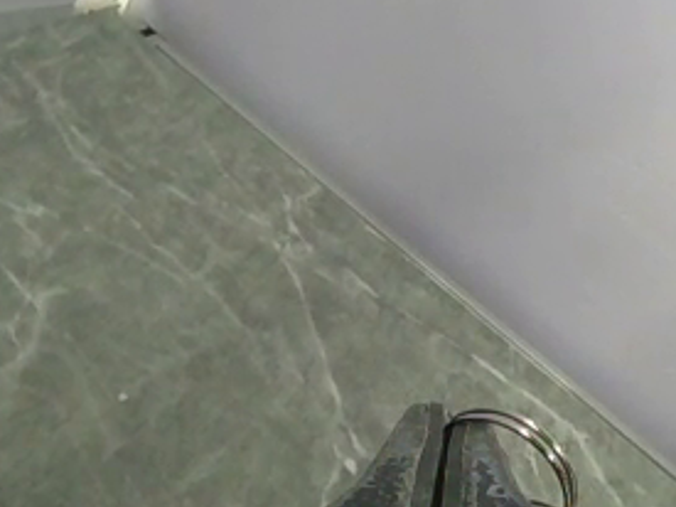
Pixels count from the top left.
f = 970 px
> What is the distance between the camera and point (623, 244)?
A) 69 cm
B) 144 cm
C) 33 cm
A
> Work out whether point (355, 104) or point (18, 436) is the more distant one.
A) point (355, 104)
B) point (18, 436)
A
> Estimate depth: point (448, 365).
A) 17 cm
B) 34 cm
C) 9 cm
D) 66 cm
D
> Give me the range from the camera to point (453, 139).
A) 38 cm
B) 74 cm
C) 146 cm
B
> Tell me how far it is between point (404, 131) and point (355, 104).
A) 5 cm
B) 9 cm
C) 2 cm
A
> What is the distance between the camera and point (202, 67)?
A) 84 cm
B) 41 cm
A
> Need depth of point (404, 131) from the camera.
A) 259 cm
B) 76 cm
C) 140 cm
D) 477 cm
B
